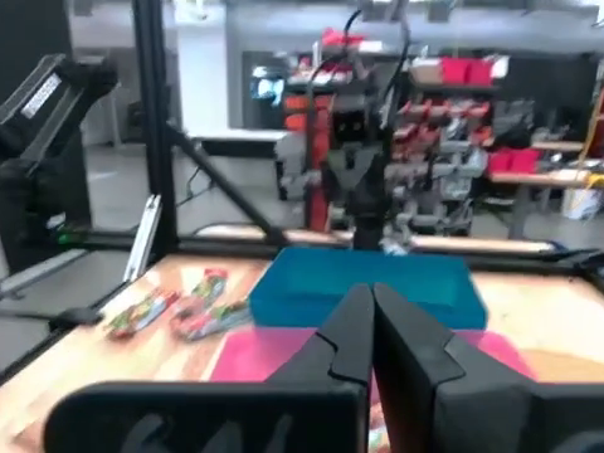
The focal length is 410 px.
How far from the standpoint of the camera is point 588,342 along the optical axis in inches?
18.41

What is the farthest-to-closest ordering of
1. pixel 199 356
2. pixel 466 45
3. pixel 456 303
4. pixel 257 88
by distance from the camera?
pixel 257 88, pixel 466 45, pixel 456 303, pixel 199 356

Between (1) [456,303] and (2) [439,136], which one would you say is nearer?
(1) [456,303]

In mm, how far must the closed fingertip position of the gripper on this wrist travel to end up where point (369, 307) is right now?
23

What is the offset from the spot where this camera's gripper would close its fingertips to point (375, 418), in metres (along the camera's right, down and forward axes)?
(0.043, 0.139, 0.223)

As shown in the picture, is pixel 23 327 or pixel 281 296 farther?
pixel 23 327

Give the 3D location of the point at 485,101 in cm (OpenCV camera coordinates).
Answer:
(94.7, -64.7, 203.9)

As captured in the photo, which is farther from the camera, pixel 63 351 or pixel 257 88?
pixel 257 88

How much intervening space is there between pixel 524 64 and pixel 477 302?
13.036 ft

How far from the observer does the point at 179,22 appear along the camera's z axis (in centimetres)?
419.9

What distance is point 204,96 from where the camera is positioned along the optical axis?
14.202 ft

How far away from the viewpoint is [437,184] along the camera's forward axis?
2.193 meters

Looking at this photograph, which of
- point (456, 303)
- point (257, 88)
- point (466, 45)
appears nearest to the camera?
point (456, 303)

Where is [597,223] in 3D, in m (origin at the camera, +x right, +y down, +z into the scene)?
(2.550, -0.028, 3.330)

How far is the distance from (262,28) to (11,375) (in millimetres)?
4384

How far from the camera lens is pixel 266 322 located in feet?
1.452

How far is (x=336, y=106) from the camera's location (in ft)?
1.554

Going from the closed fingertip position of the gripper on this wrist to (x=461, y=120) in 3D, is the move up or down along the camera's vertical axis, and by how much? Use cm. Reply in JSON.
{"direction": "up", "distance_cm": 56.6}

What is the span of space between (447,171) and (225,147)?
234.3cm

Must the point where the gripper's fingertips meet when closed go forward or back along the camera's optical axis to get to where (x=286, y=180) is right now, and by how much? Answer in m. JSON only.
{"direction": "forward", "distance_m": 0.383}

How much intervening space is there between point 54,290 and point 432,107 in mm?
2315

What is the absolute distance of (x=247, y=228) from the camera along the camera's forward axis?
2.763 feet

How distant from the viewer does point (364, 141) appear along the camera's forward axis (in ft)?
1.587

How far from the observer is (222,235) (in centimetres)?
78.3

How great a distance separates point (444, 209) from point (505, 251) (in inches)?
61.59

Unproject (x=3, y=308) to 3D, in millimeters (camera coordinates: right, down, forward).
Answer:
(-1533, 424, 2182)

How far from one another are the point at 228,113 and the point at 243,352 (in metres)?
4.300
